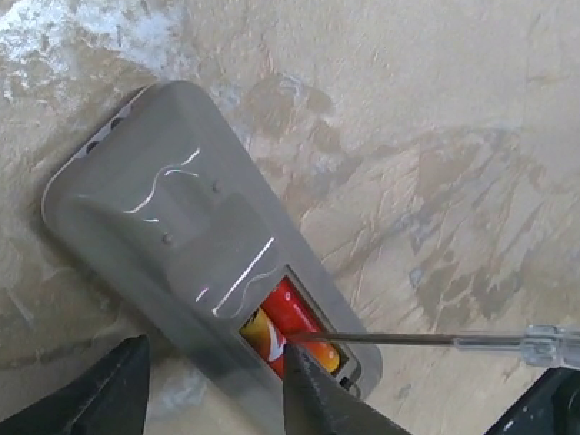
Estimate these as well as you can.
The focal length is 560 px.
Let me know the depth of the grey remote control at [157, 208].
Answer:
Maybe 12.5 centimeters.
What distance is the point at [522, 76] from the camera at?
Answer:
Approximately 25.1 centimeters.
What depth would a depth sensor at the camera report for the point at [225, 411]?
Answer:
Depth: 17.7 centimeters.
The point at [146, 114]: more than 30 centimeters from the lens or not?
Answer:
No.
how far away is the point at [83, 267] from the grey remote control at [157, 208]
Answer:
~2.9 centimeters
Checking: how far is the point at [459, 314] from the point at [349, 14]?
Answer:
It's about 14.5 centimeters.
The point at [83, 267] is how far from the camera?
Answer:
Approximately 13.7 centimeters.
